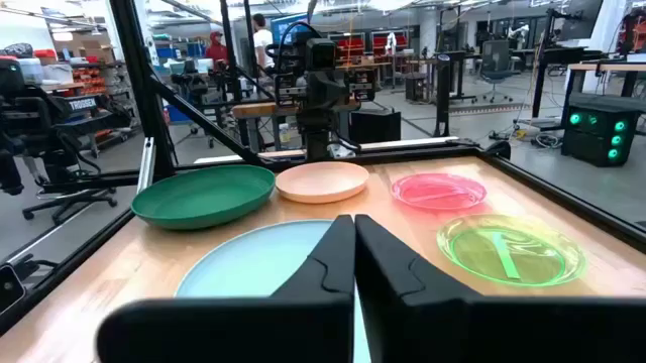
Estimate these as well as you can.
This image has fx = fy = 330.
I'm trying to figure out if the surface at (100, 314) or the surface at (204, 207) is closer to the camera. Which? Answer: The surface at (100, 314).
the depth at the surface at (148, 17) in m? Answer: 4.17 meters.
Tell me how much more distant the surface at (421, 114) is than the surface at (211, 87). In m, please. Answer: 2.04 meters.
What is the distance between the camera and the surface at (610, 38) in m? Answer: 3.10 meters.
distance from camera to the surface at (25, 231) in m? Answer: 2.44 meters.
